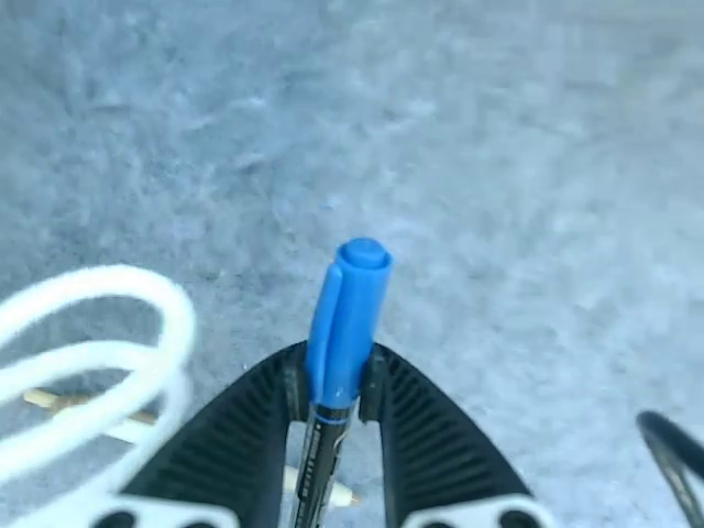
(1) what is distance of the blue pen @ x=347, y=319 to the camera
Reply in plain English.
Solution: The distance between the lens and the blue pen @ x=347, y=319 is 4.5 inches.
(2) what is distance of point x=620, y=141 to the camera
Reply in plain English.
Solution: The distance between the lens and point x=620, y=141 is 6.1 inches.
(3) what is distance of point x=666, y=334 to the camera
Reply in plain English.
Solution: The distance between the lens and point x=666, y=334 is 7.3 inches.
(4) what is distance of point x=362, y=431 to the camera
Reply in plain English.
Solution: The distance between the lens and point x=362, y=431 is 8.3 inches.
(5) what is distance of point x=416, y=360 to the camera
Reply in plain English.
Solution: The distance between the lens and point x=416, y=360 is 7.6 inches.
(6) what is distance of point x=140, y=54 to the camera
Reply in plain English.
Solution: The distance between the lens and point x=140, y=54 is 5.8 inches.
